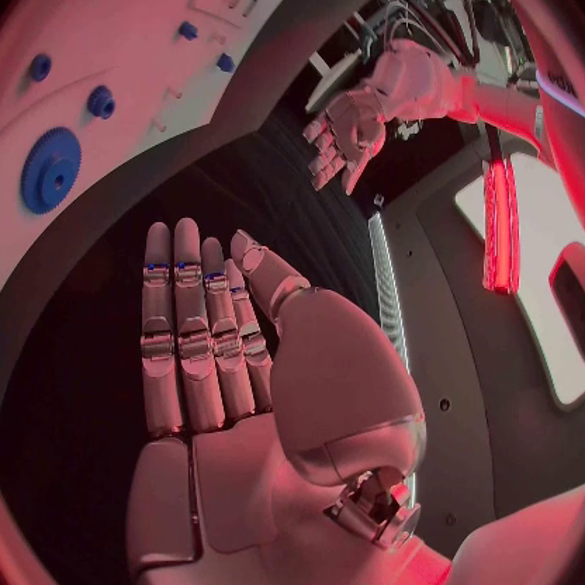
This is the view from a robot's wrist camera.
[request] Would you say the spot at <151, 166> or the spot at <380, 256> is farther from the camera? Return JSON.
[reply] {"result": "spot at <380, 256>"}
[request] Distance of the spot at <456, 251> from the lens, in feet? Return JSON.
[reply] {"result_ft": 4.5}
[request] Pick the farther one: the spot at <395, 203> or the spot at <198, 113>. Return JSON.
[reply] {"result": "spot at <395, 203>"}
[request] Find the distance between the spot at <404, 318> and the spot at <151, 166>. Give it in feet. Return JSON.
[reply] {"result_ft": 5.8}
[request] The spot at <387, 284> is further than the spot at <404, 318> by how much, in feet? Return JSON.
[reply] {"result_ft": 1.0}
